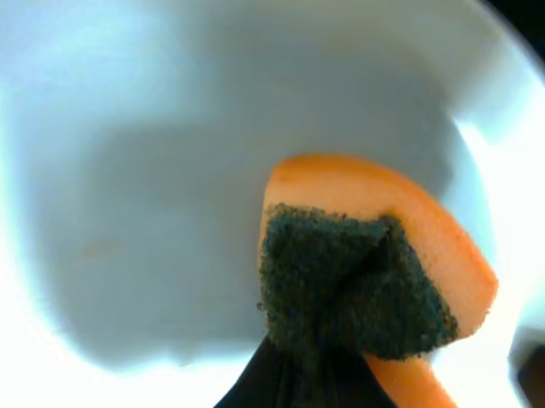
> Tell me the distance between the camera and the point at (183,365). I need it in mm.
96 millimeters.
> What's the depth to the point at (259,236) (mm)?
87 millimeters.
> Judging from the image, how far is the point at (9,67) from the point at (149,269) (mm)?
50 millimeters.
